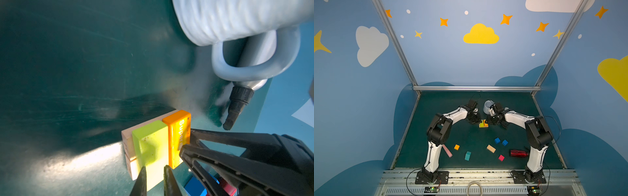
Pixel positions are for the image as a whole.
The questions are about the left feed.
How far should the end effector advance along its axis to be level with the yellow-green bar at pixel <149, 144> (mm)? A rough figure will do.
11 millimeters
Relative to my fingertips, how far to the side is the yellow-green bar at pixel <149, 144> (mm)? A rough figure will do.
4 millimeters to the left
